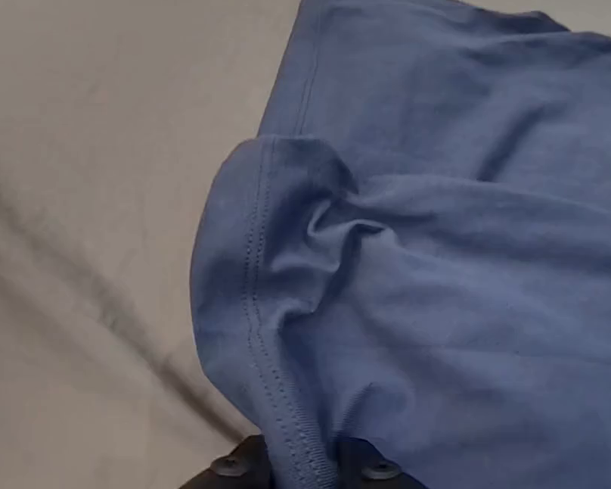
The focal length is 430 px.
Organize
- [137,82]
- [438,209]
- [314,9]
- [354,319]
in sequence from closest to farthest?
[354,319], [438,209], [137,82], [314,9]

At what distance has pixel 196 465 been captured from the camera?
0.116 metres

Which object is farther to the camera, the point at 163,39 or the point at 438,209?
the point at 163,39

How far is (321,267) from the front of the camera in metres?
0.165

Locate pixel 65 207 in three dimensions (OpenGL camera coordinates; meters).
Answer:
(-0.103, 0.016, -0.166)

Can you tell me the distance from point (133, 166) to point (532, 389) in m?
0.188

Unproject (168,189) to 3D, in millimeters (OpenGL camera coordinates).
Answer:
(-57, 23, -174)

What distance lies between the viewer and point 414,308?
159 mm

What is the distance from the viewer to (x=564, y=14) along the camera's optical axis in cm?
31.4

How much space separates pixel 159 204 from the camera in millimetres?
169

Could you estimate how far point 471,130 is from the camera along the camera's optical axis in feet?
0.713

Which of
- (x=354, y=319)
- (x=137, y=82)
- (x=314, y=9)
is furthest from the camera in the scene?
(x=314, y=9)

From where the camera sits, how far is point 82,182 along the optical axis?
6.89 inches

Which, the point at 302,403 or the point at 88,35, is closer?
the point at 302,403

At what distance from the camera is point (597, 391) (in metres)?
0.139

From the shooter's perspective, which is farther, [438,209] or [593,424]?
[438,209]

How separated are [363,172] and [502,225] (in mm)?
69

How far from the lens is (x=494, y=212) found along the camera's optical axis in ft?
0.591

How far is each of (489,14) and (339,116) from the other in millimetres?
178

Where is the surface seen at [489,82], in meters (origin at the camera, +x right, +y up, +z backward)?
(0.115, 0.102, -0.242)

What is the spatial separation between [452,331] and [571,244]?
7.7cm

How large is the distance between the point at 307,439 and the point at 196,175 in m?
0.117

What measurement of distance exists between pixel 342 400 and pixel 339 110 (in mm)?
151
